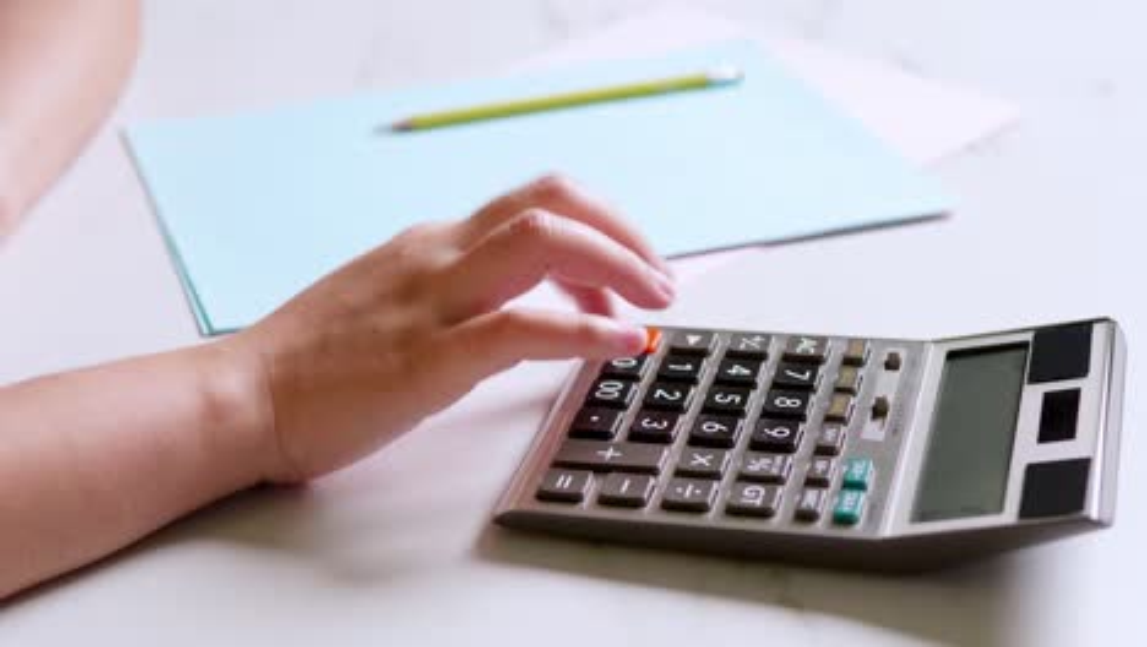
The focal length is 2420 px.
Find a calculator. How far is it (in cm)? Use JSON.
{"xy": [834, 447], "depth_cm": 69.8}
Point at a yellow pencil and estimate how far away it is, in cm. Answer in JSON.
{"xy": [569, 99], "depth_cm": 97.6}
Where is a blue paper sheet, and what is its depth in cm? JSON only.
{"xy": [621, 153], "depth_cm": 92.9}
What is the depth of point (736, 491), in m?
0.685
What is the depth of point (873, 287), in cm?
82.5
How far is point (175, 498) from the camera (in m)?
0.710
